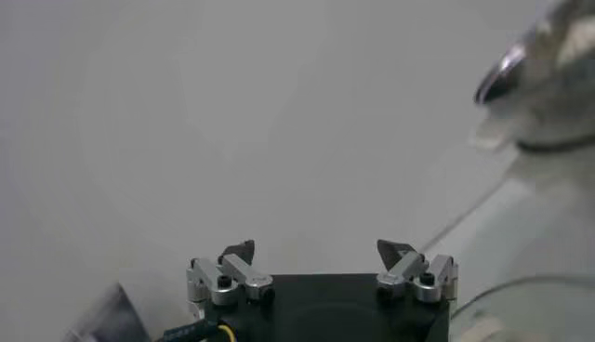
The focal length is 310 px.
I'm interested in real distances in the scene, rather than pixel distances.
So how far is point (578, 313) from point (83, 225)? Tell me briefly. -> Approximately 1004mm.
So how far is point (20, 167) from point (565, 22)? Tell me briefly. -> Approximately 1179mm.
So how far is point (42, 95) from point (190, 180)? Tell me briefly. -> Approximately 445mm.
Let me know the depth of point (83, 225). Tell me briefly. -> Roughly 811mm.
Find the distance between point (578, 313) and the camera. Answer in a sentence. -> It's roughly 317mm from the lens.
